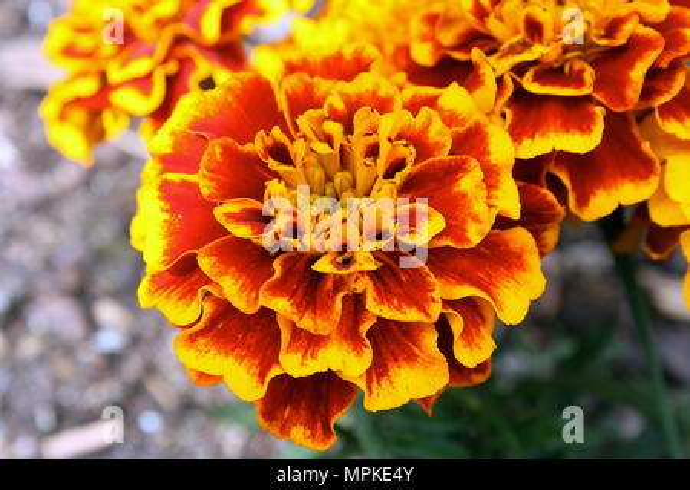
Find the true width of the orange and yellow marigold located at x=322, y=288.
Options: 1.9 in | 0.9 in
1.9 in
Find the true width of the flower center located at x=341, y=184.
Options: 0.8 in | 0.4 in
0.8 in
The orange and yellow marigold located at x=322, y=288 or the green stem, which one's closer?
Options: the green stem | the orange and yellow marigold
the orange and yellow marigold
